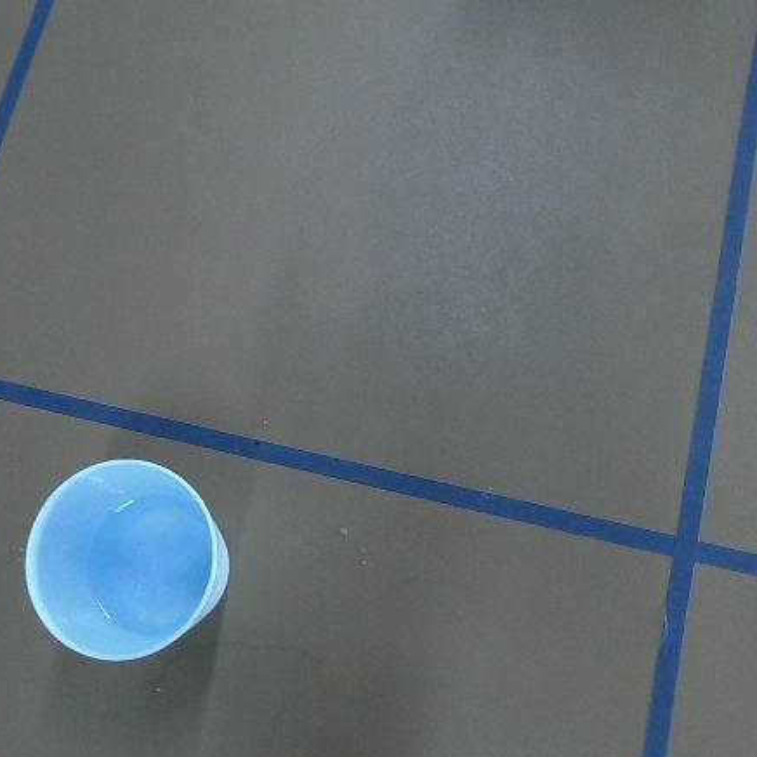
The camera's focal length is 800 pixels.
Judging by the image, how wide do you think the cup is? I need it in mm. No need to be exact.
95 mm.
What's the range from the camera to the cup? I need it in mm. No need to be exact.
400 mm.
